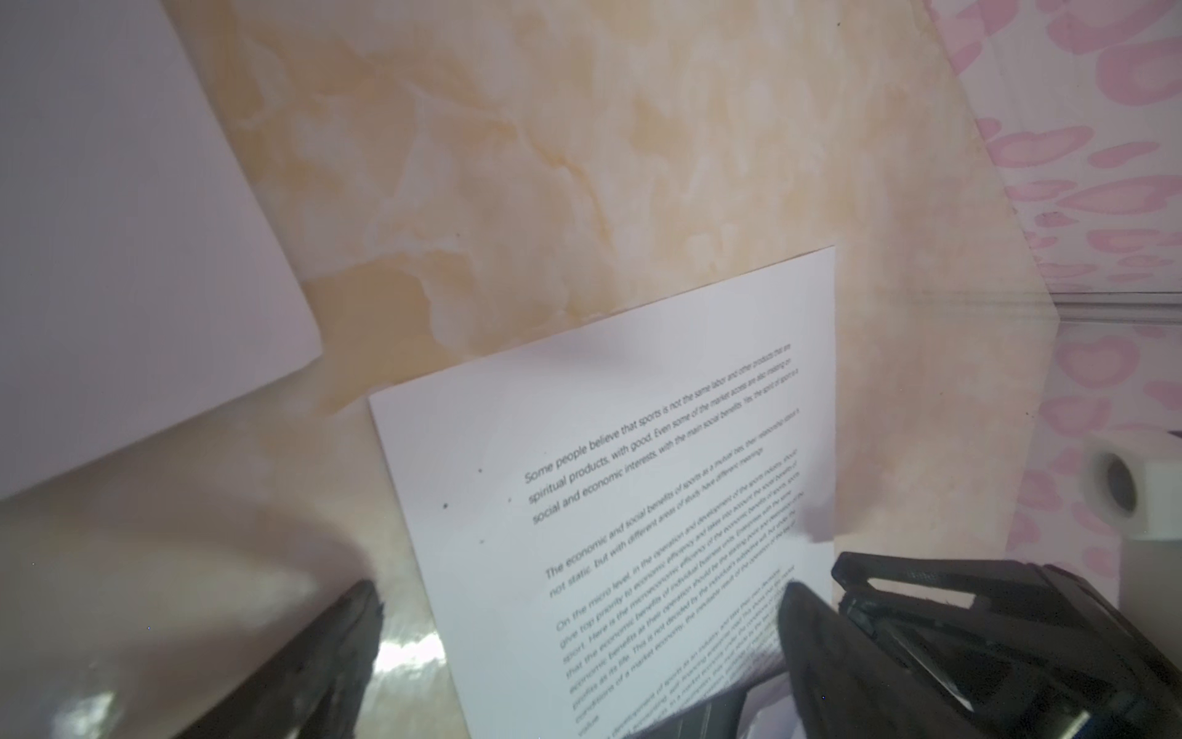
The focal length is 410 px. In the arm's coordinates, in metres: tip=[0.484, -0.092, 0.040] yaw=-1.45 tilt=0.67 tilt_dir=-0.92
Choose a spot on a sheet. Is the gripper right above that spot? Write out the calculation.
Sheet: at (613, 463)
Where the gripper would land: (513, 547)
Offset right in the picture ≈ 0.035 m
Offset up in the picture ≈ 0.017 m
Picture right, in the arm's axes = (cos(yaw), sin(yaw)) = (cos(-1.45), sin(-1.45)) = (0.121, -0.993)
Picture up, in the arm's axes = (-sin(yaw), cos(yaw)) = (0.993, 0.121)
Move = offset right × picture right + offset up × picture up = 0.035 × (0.121, -0.993) + 0.017 × (0.993, 0.121) = (0.021, -0.033) m
Target = tip + move = (0.484, -0.092) + (0.021, -0.033) = (0.505, -0.125) m
Distance to move = √(0.021² + (-0.033)²) = 0.039 m
Lined up (within 0.02 m)? 0.039 ≥ 0.02, so no
